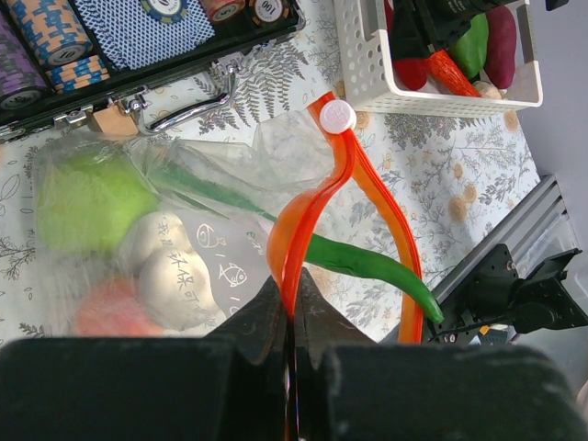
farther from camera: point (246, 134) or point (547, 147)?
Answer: Point (547, 147)
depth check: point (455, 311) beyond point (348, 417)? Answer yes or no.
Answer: Yes
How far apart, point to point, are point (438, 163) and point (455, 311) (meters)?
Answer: 0.201 m
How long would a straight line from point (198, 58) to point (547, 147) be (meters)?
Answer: 0.630 m
